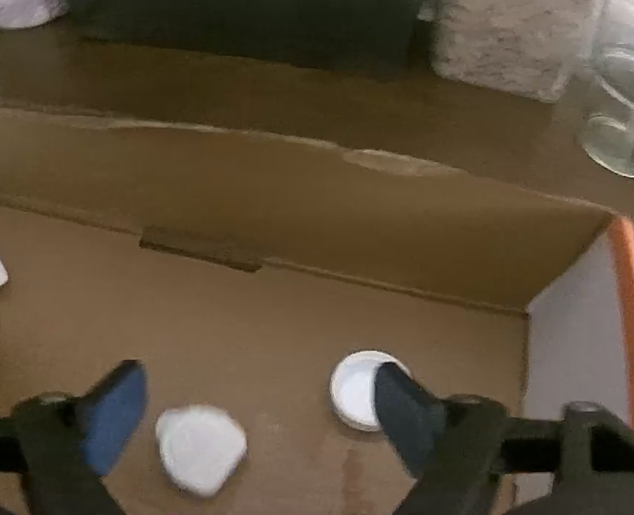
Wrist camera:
The spot at (298, 187) is at a depth of 202 mm.
The spot at (136, 478) is at a depth of 177 mm.
The spot at (337, 329) is at a depth of 222 mm.
The spot at (60, 410) is at a depth of 85 mm.
